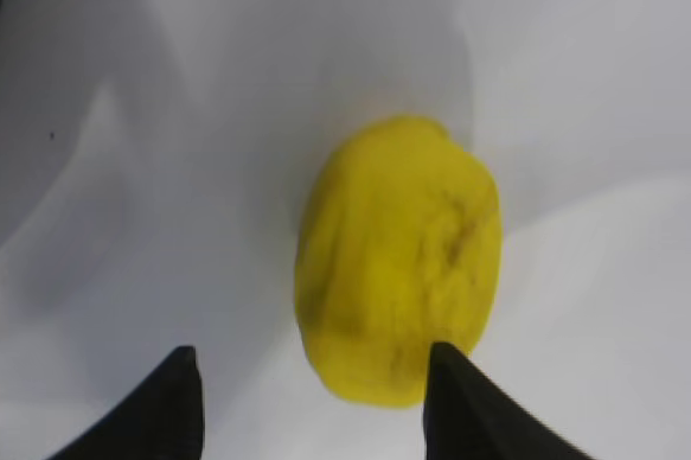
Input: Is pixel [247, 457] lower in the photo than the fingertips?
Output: Yes.
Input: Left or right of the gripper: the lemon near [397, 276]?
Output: The answer is right.
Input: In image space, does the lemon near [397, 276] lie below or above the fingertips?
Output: The lemon near [397, 276] appears above the fingertips in the camera image.
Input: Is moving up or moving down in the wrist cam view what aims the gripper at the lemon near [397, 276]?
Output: Up, as the camera sees it.
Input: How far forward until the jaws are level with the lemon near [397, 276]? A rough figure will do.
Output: It's 8 millimetres.
